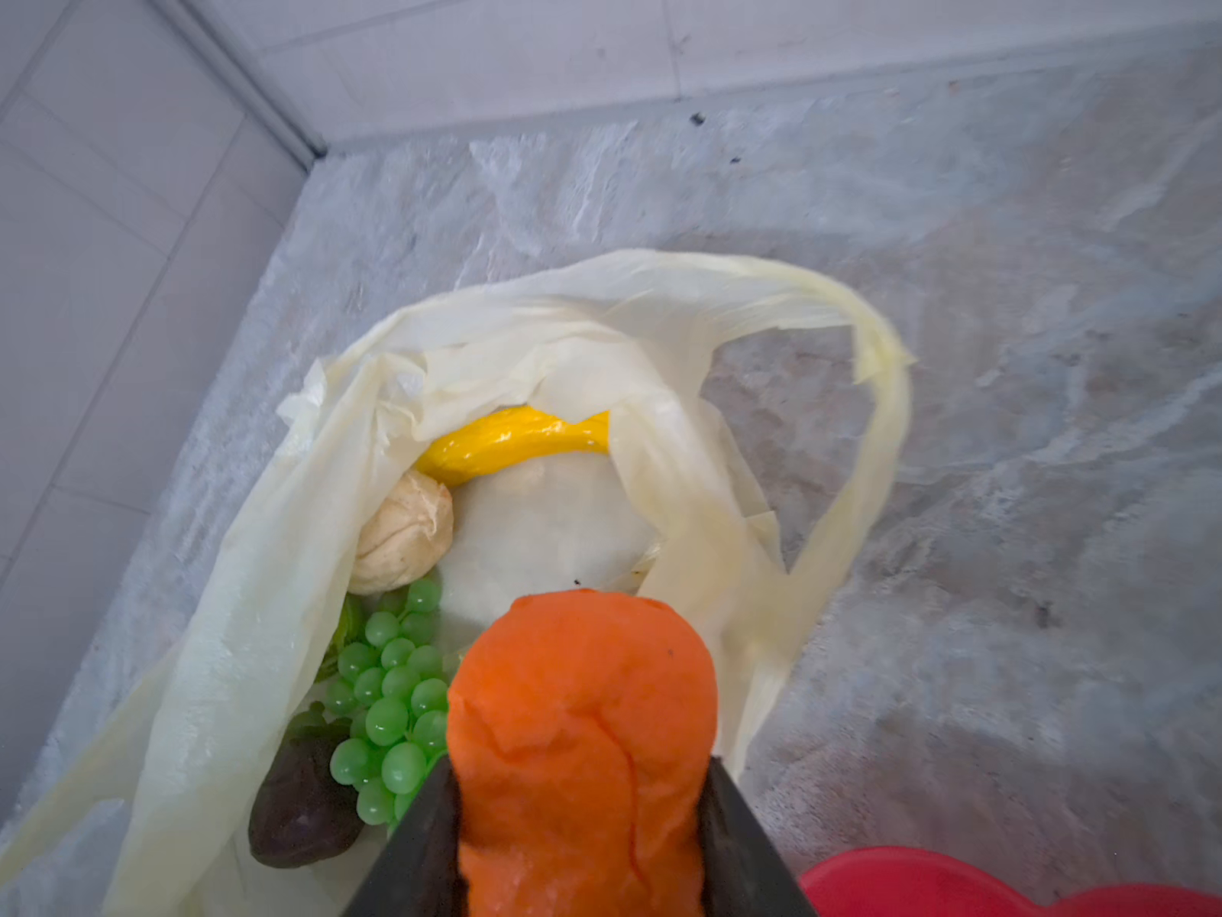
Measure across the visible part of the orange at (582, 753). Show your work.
Actual size: about 4.0 cm
Endpoints: (449, 753), (709, 753)
Size in pixels = 709 - 449 = 260 px
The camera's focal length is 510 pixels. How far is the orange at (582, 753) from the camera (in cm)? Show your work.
Distance = focal length * actual size / size in pixels = 510 * 4.0 / 260 = 7.8 cm
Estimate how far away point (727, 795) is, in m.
0.082
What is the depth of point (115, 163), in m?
0.438
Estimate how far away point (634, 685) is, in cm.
8.0
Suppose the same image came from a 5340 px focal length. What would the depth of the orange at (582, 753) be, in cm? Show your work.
Distance = focal length * actual size / size in pixels = 5340 * 4.0 / 260 = 82.2 cm
